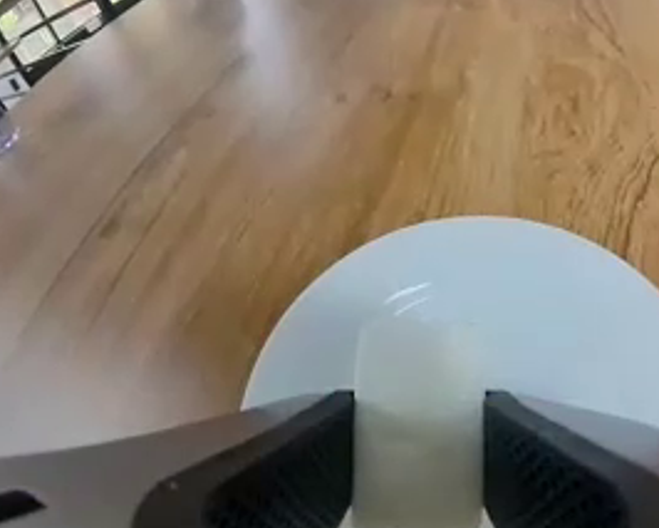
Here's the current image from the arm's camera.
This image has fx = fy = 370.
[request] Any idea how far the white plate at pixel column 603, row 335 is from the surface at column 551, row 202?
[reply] As the crow flies, the white plate at pixel column 603, row 335 to the surface at column 551, row 202 is 0.066 meters.
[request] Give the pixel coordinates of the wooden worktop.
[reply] column 444, row 65
